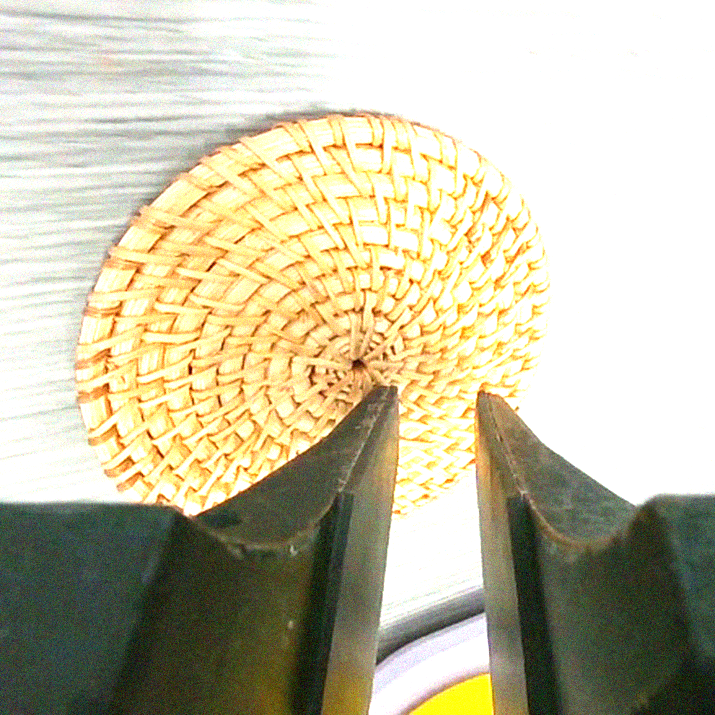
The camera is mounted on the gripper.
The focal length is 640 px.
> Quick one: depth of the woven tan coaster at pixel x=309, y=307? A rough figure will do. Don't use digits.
Five inches
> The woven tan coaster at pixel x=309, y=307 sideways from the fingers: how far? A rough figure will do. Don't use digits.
One inch to the left
